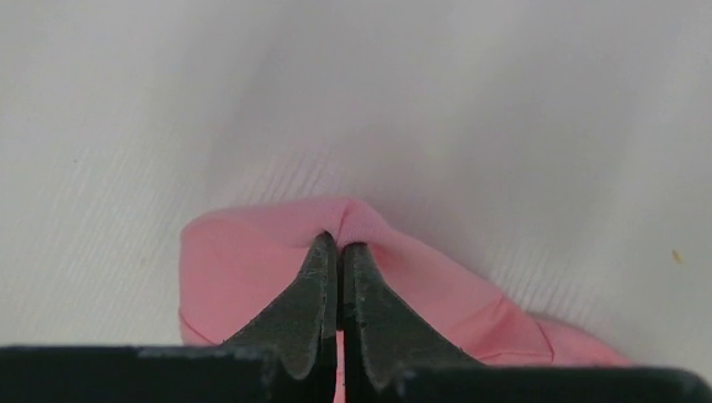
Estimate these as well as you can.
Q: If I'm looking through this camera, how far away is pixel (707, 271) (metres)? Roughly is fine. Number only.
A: 0.25
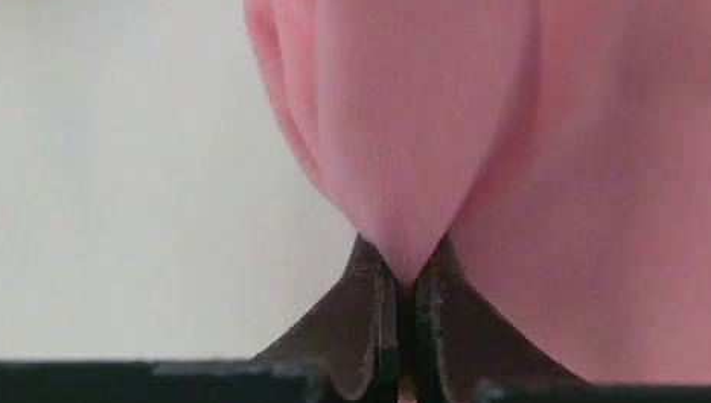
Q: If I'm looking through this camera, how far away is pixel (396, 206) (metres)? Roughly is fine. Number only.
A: 0.12
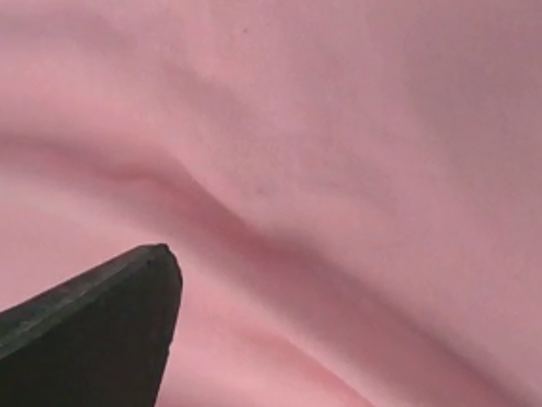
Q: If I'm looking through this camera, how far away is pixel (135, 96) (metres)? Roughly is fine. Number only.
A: 0.25
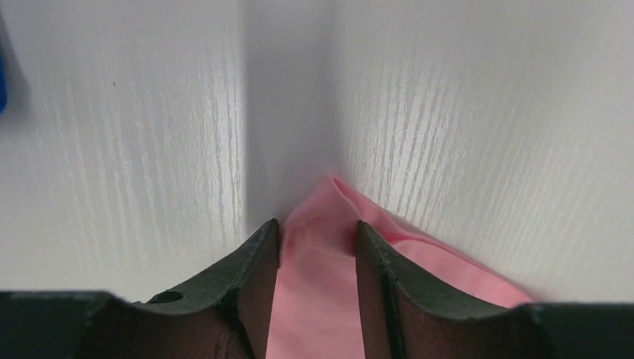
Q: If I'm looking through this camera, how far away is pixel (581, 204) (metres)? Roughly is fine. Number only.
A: 0.15
